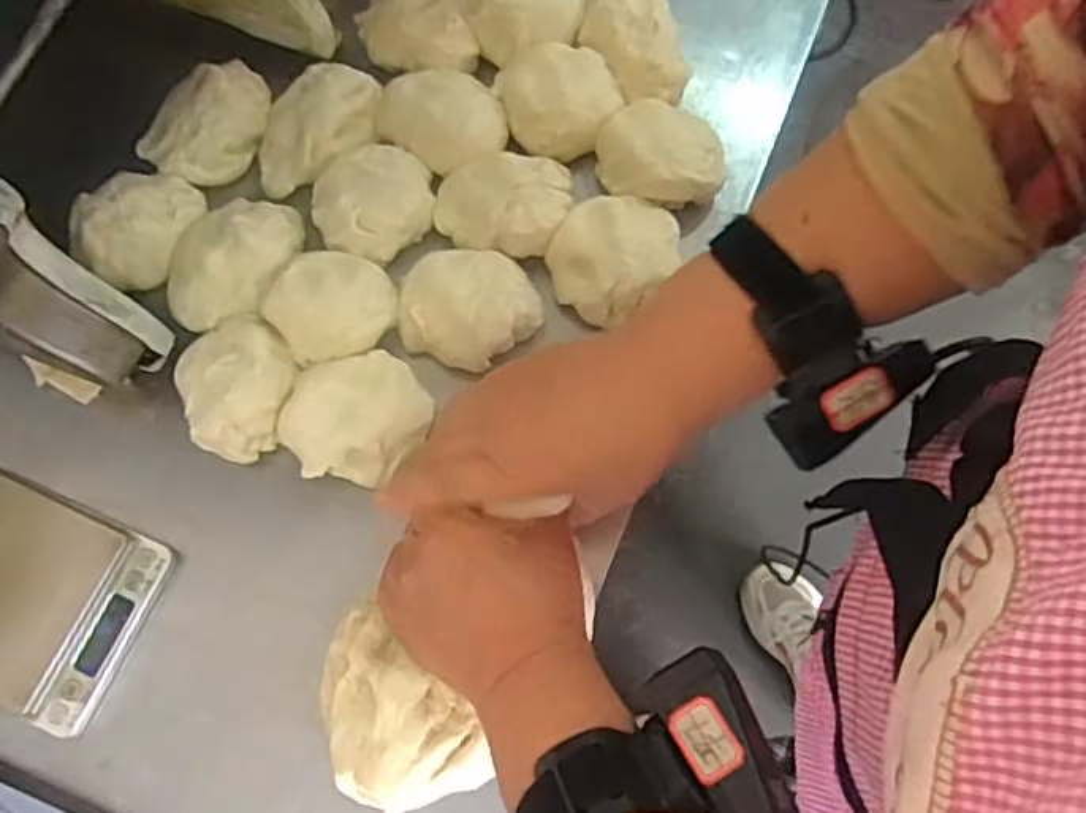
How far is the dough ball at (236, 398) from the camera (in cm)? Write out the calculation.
Endpoints: (241, 314), (242, 465)
True size ≈ 8.4 cm
Apparent size = √((242 − 241)² + (465 − 314)²) = 151 px
Focal length ≈ 880 px
Depth = focal length × true size ÷ apparent size = 880 × 8.4 ÷ 151 = 49.0 cm
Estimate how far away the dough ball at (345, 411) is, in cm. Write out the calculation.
Endpoints: (277, 420), (432, 420)
True size ≈ 8.5 cm
Apparent size = 432 − 277 = 155 px
Depth = focal length × true size ÷ apparent size = 880 × 8.5 ÷ 155 = 48.3 cm
